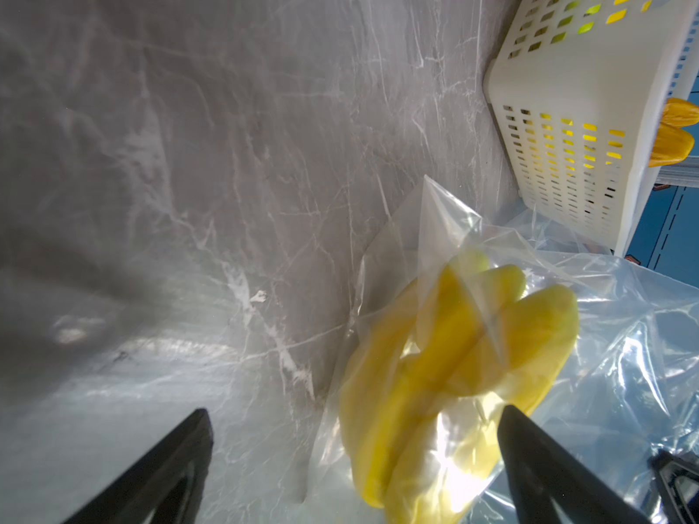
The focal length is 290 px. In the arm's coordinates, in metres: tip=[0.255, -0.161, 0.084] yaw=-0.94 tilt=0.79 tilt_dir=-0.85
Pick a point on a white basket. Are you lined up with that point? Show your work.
White basket: pixel (583, 71)
Where the gripper would land, going straight down: (254, 327)
Error right in the image ≈ 0.166 m
Error up in the image ≈ 0.107 m
Image right, in the arm's axes = (cos(yaw), sin(yaw)) = (cos(-0.94), sin(-0.94)) = (0.590, -0.808)
Image up, in the arm's axes = (-sin(yaw), cos(yaw)) = (0.808, 0.590)
Move = error right × image right + error up × image up = 0.166 × (0.590, -0.808) + 0.107 × (0.808, 0.590) = (0.184, -0.071) m
Goal = tip + move = (0.255, -0.161) + (0.184, -0.071) = (0.439, -0.232) m
Length of the move = √(0.184² + (-0.071)²) = 0.197 m
Lined up (within 0.02 m)? 0.197 ≥ 0.02, so no
